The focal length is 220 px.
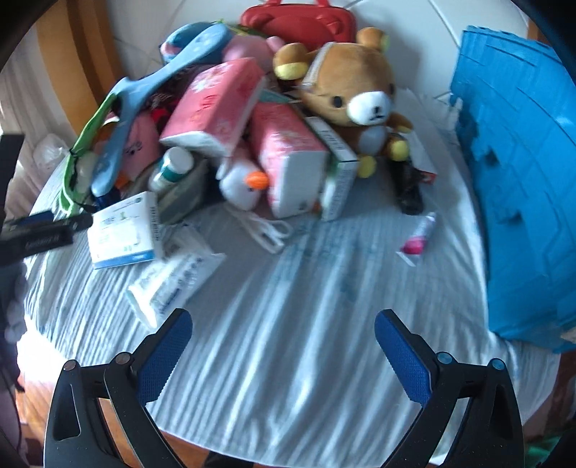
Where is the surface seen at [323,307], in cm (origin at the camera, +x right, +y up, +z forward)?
(3.7, -5.8, 20.1)

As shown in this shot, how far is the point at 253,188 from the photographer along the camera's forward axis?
0.216 metres

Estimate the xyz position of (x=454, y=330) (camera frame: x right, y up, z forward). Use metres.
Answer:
(0.184, -0.091, 0.175)

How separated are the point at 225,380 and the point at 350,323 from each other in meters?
0.125

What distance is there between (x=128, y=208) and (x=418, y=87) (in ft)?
2.788

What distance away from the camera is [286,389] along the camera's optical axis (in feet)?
0.538

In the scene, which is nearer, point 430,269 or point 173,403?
point 173,403

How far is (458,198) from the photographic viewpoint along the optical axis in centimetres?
25.4

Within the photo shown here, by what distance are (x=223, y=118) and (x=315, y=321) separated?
20.7 cm

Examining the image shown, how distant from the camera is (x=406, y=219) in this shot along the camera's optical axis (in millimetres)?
247

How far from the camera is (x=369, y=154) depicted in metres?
0.248

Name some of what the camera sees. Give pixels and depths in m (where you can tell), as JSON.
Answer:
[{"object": "red bag", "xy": [298, 22]}, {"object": "brown bear plush", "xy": [357, 93], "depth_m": 0.169}, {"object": "small pink tube", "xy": [418, 237], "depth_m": 0.222}, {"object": "blue bin", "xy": [518, 187]}, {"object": "flat white packet", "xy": [173, 284], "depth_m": 0.207}, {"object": "white plush", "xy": [241, 183], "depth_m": 0.213}]

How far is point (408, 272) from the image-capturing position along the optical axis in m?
0.213

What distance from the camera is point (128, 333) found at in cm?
18.9

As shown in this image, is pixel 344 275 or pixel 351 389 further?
pixel 344 275

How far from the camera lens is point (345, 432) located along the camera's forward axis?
0.457 feet

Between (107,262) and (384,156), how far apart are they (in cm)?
36.6

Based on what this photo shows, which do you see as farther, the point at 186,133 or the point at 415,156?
the point at 415,156
